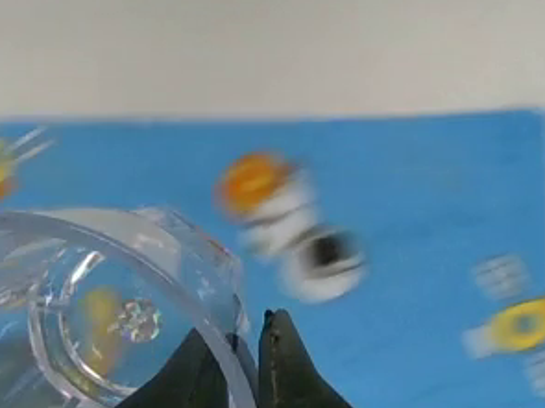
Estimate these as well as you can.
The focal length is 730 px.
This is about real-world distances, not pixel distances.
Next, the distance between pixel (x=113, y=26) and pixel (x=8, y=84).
about 6.6 cm

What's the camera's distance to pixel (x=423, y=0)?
about 37.3 cm

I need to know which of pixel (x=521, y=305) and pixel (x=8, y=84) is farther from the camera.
pixel (x=8, y=84)

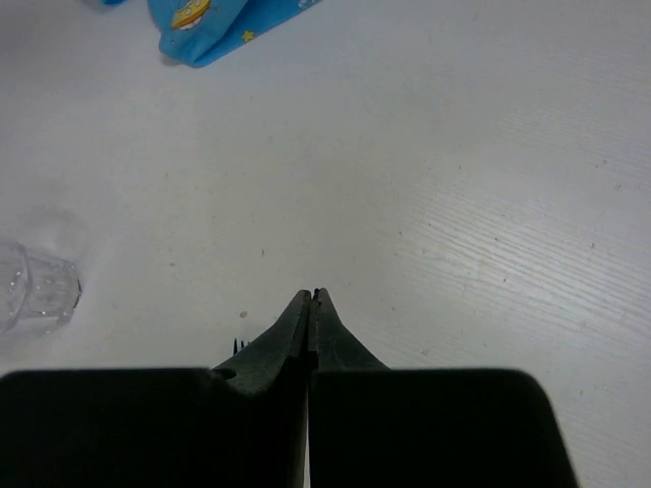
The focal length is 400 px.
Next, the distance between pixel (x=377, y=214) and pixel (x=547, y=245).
about 11.4 cm

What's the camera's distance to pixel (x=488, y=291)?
about 26.4 cm

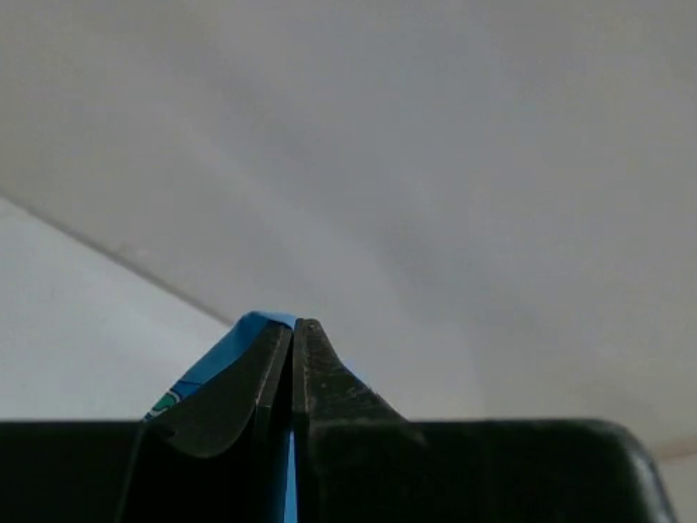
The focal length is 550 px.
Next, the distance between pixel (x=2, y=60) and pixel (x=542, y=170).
about 43.1 cm

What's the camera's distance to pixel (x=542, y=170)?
about 46.9 cm

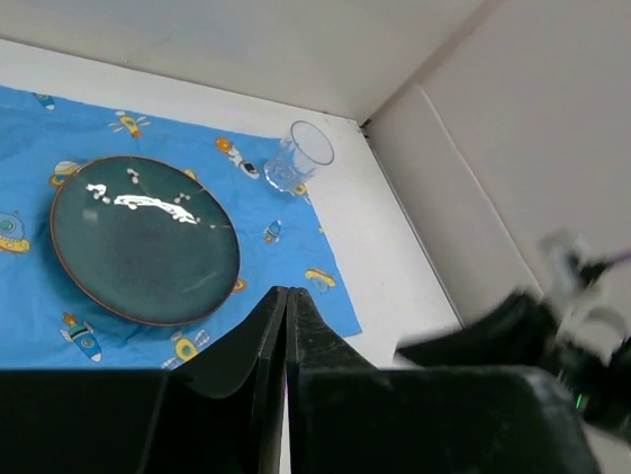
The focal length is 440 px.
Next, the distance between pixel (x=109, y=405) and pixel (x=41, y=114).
about 57.6 cm

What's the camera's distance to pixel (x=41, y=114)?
about 49.8 cm

